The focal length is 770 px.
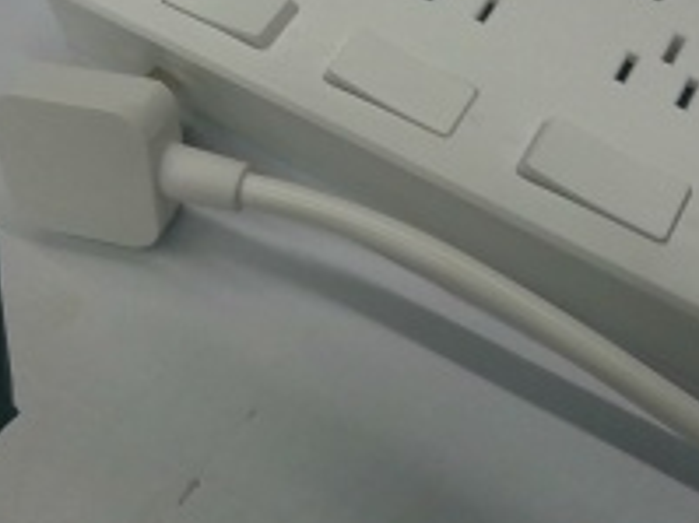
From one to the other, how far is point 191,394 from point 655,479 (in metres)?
0.091

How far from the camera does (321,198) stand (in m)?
0.150

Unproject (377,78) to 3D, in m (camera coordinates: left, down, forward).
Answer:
(-0.006, -0.038, 0.155)

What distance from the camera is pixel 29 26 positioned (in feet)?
0.646

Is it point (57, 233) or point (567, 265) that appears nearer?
point (567, 265)

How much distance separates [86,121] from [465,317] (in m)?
0.086

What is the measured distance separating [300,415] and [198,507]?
0.086 feet

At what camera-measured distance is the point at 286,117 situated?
15.8 cm

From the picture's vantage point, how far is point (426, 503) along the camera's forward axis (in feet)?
0.486

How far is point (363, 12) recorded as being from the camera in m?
0.163

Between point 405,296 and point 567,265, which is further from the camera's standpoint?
point 405,296

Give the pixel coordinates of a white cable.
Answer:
[440,272]

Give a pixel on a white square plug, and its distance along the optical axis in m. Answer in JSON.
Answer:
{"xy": [86, 152], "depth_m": 0.149}

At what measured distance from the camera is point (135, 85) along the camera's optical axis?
0.150 metres

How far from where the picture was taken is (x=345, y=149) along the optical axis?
15.5cm

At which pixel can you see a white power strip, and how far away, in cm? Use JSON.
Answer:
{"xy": [542, 36], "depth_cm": 15.8}

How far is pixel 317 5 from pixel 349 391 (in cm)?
8.3

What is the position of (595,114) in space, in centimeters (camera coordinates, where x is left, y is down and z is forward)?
(-4.8, -2.9, 15.1)

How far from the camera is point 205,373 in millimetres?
159
